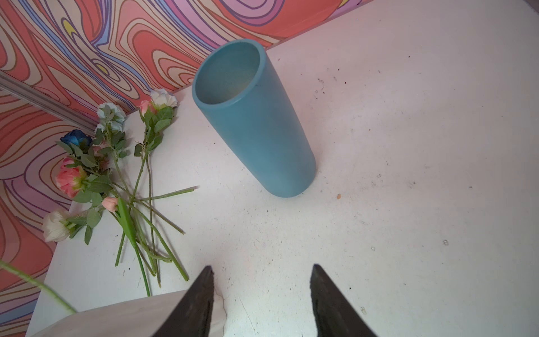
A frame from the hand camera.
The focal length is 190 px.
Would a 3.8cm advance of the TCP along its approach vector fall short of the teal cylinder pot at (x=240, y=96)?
yes
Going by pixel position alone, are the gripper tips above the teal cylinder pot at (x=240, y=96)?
no
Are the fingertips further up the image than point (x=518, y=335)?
yes
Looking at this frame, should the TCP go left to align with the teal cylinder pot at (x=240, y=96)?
yes
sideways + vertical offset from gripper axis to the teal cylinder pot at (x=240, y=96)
left 1.7cm; up 6.9cm
